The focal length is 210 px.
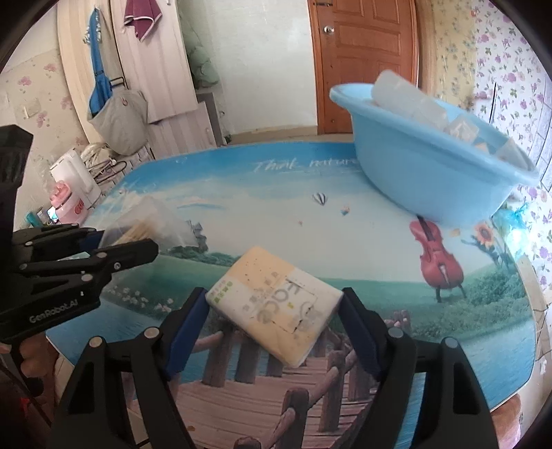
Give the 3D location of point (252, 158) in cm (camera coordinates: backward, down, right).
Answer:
(-27.9, -10.2, -2.9)

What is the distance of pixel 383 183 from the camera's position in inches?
7.06

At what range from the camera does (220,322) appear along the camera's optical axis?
126 mm

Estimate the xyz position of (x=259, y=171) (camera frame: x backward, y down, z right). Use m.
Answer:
(-0.251, -0.075, -0.017)

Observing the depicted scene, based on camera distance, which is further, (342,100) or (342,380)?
(342,100)

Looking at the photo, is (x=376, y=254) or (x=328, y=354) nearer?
(x=328, y=354)

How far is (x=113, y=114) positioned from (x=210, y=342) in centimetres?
97.7

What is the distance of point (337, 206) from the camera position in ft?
0.625

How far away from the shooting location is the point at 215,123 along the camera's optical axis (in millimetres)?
1208

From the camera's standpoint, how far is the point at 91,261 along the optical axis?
8.7cm

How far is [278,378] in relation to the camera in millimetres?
98

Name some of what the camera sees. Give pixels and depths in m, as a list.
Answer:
- tissue pack (272,304): 0.103 m
- blue basin (431,179): 0.124 m

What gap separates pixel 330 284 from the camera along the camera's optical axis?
0.137 m

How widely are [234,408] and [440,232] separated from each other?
0.213 m

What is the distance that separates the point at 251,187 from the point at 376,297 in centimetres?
16.7

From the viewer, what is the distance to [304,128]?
1.523 meters

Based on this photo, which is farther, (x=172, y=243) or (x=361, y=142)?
(x=361, y=142)

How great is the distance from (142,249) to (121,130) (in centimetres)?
89.6
